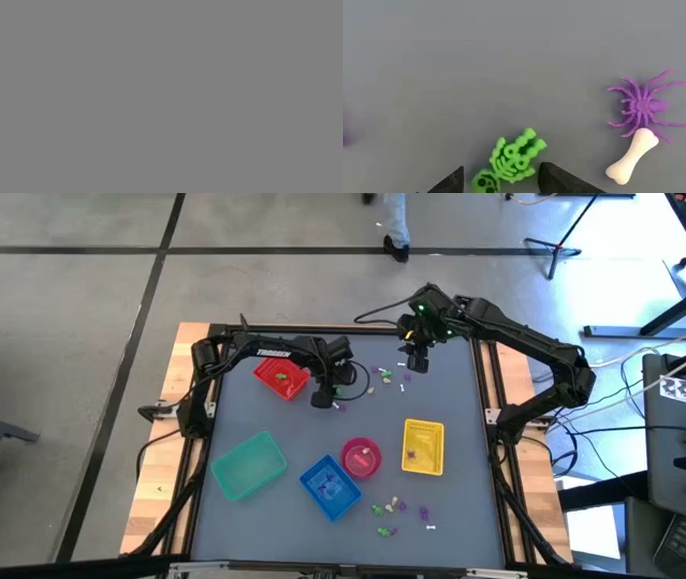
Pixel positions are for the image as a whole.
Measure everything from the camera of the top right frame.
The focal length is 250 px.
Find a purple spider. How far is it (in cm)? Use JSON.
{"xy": [645, 106], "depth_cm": 10.2}
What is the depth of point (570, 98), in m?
0.106
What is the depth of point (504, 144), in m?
0.100
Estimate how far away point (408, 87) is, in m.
0.109
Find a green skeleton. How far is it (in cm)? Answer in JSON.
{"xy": [507, 164], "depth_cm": 9.7}
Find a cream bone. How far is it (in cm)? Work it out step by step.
Pixel: (629, 155)
Edges: (614, 179), (651, 131)
Apparent span = sqrt((651 - 614)^2 + (179 - 131)^2) = 61 px
Actual span ≈ 2.5 cm
Depth = focal length * actual span / apparent span = 250 * 2.5 / 61 = 10.2 cm
